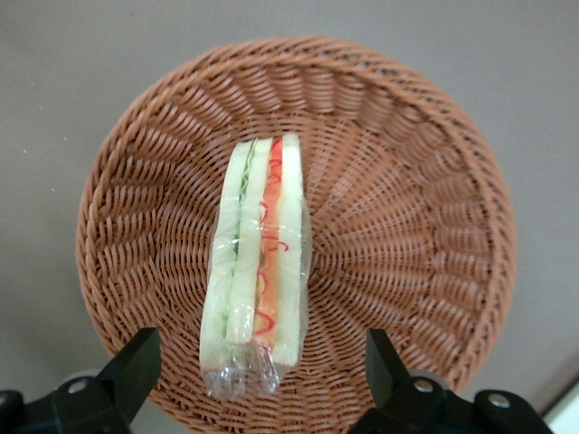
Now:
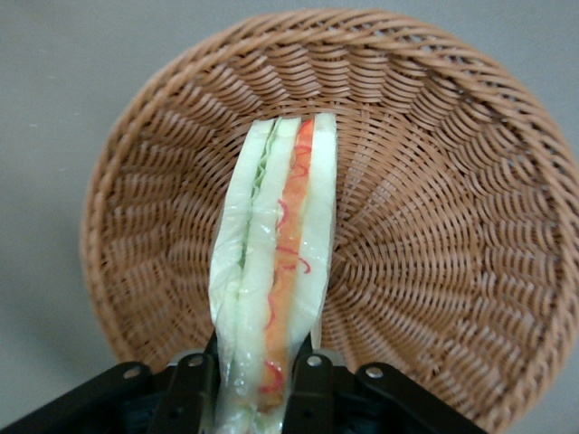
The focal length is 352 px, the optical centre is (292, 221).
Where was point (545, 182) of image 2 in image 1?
[469, 167]
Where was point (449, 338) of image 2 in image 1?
[413, 315]
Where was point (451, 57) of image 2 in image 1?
[383, 70]
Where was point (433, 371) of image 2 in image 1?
[402, 345]
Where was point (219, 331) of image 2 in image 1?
moved
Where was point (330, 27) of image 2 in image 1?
[282, 51]
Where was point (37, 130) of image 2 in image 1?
[29, 155]
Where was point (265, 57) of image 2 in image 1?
[231, 78]
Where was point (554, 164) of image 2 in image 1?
[474, 152]
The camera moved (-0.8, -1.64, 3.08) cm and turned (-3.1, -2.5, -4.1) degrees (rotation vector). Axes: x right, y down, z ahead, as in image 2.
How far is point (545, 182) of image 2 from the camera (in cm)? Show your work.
Same point in image 1: (469, 167)
Lens distortion: small
Corrected for the turn = (469, 167) rotated by (3.1, 2.5, 4.1) degrees = (495, 160)
Disparity in x = 495 − 545 = -50 px
Pixels from centre = 495 − 292 = 203 px
Depth = (focal length × move right − pixels from centre × move ahead) / disparity = (352 × (-0.8) − 203 × 3.08) / (-50) = (-281.6 − 625.24) / (-50) = -906.84 / (-50) = 18.1 cm
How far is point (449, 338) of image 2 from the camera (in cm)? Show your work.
Same point in image 1: (413, 315)
Lens distortion: small
Corrected for the turn = (413, 315) rotated by (3.1, 2.5, 4.1) degrees = (422, 305)
Disparity in y = 305 − 338 = -33 px
Pixels from centre = 305 − 221 = 84 px
Depth = (focal length × move down − pixels from centre × move ahead) / disparity = (352 × (-1.64) − 84 × 3.08) / (-33) = (-577.28 − 258.72) / (-33) = -836 / (-33) = 25.3 cm
